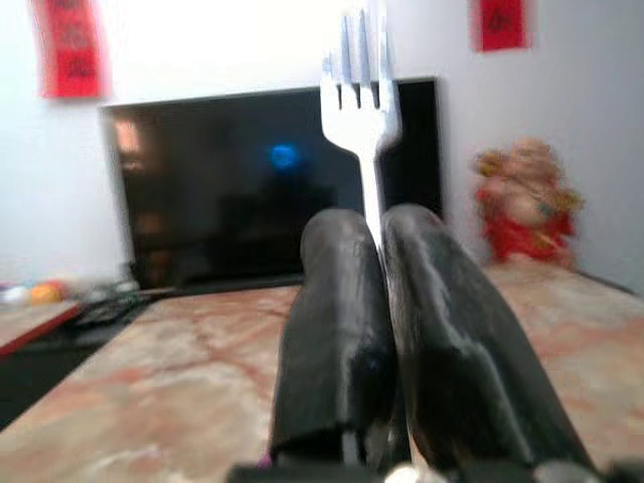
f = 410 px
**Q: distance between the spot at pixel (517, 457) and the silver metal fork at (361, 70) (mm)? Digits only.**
108

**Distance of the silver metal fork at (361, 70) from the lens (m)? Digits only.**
0.125

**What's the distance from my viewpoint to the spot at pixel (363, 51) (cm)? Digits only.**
12.8

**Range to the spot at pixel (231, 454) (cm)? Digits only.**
37.0

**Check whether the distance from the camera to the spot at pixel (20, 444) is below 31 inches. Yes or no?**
yes

